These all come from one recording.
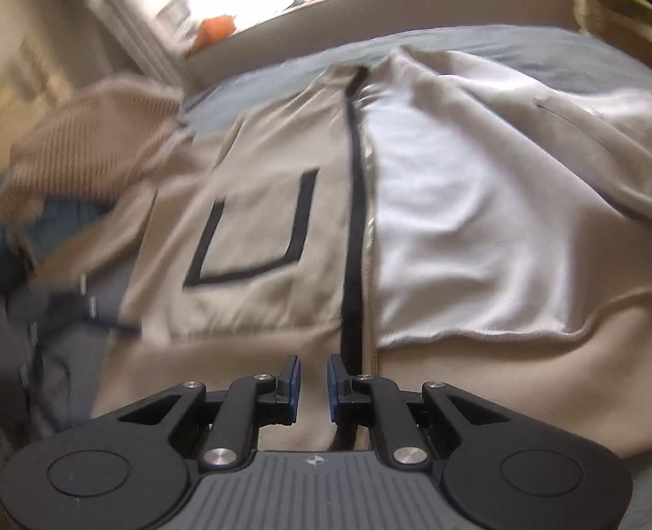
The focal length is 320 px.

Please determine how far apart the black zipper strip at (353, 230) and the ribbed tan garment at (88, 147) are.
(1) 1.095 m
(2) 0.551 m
2
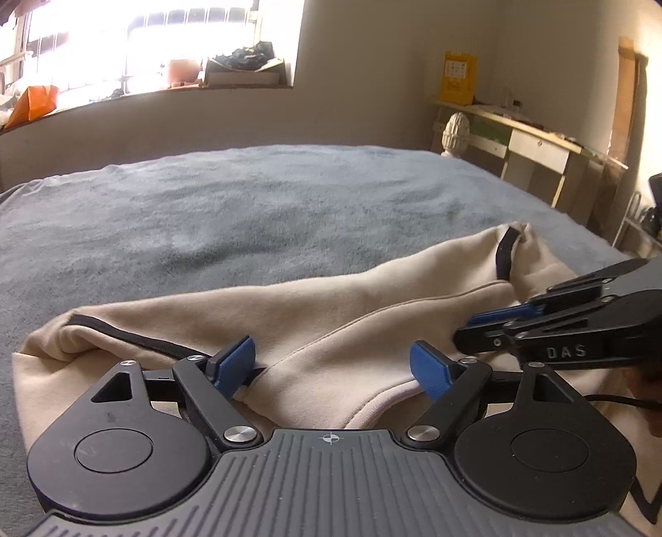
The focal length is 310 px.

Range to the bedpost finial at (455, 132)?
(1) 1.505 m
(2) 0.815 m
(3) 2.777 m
2
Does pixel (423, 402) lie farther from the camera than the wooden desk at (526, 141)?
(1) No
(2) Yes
1
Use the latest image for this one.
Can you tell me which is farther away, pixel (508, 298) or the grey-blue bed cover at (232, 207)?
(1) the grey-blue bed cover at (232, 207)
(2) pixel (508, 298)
1
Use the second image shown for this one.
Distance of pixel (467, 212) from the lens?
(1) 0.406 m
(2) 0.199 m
1
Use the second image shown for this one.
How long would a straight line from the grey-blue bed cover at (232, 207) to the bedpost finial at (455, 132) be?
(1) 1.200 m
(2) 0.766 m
2
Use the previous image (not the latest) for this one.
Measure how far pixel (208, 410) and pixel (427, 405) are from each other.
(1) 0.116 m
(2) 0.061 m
2
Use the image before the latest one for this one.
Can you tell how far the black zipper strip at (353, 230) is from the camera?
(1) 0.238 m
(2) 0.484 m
1
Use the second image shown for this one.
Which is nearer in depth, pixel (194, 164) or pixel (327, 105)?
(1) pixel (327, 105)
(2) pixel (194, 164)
2
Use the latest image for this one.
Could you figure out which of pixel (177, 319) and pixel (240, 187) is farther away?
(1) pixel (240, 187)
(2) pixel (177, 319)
1
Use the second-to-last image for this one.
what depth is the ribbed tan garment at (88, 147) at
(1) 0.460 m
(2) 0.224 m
1
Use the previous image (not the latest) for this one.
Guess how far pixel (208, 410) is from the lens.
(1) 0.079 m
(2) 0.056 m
1
